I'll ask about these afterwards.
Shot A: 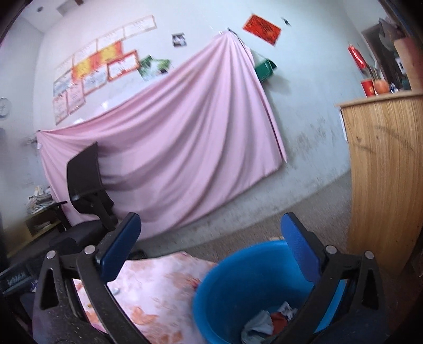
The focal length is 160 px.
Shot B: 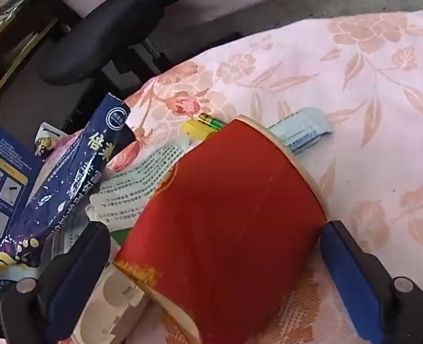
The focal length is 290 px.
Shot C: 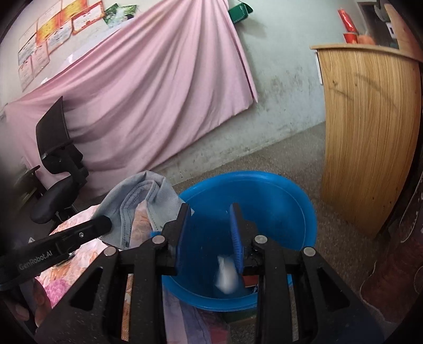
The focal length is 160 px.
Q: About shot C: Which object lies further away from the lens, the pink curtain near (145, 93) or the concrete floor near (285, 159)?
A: the concrete floor
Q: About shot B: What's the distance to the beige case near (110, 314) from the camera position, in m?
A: 0.117m
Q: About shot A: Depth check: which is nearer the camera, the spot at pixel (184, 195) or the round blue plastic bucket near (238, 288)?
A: the round blue plastic bucket near (238, 288)
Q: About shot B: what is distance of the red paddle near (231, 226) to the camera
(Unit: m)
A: 0.095m
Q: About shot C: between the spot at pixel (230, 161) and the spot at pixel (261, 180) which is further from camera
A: the spot at pixel (230, 161)
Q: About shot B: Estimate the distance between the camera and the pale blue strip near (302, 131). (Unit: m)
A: 0.158m
